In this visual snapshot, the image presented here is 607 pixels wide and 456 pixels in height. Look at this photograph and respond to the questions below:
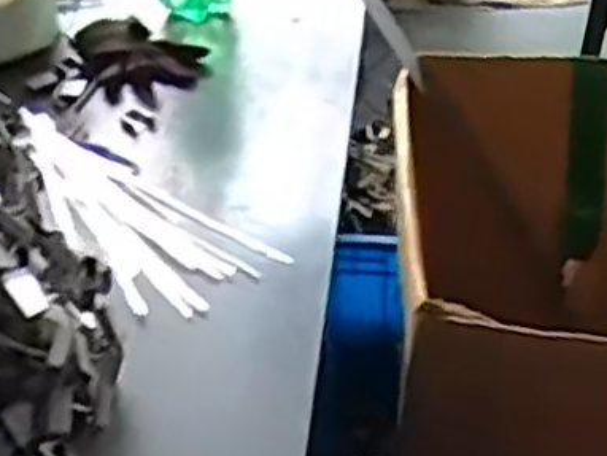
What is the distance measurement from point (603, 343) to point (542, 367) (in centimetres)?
6.0

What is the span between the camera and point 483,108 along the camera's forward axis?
1.25 metres

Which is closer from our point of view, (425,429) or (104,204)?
(425,429)

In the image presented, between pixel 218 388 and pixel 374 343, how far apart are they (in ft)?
2.21

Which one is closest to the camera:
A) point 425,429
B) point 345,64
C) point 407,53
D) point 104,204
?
point 425,429

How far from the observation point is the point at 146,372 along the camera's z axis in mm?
896

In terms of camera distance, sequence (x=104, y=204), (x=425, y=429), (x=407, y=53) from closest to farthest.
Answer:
(x=425, y=429) → (x=104, y=204) → (x=407, y=53)

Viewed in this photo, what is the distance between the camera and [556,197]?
52.83 inches

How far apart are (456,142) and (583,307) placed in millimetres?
292

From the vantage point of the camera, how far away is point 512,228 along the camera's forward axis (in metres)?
1.36

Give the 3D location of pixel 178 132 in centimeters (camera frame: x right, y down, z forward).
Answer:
(-14.9, -11.5, 125.8)

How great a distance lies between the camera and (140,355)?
90.9cm

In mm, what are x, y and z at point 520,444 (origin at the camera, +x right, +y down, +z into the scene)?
(205, 204, 988)

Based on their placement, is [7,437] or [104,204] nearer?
[7,437]

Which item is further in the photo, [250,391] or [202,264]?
[202,264]

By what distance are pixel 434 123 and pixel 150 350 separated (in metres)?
0.51

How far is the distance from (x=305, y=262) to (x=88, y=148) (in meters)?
0.34

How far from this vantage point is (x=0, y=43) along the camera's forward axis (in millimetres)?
1361

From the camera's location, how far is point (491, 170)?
4.276ft

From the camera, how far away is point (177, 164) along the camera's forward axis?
1.19 meters

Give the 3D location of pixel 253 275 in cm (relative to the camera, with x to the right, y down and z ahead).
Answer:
(-4.7, 4.5, 100.1)

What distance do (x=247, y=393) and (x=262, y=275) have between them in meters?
0.13

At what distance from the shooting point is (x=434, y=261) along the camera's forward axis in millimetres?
1395
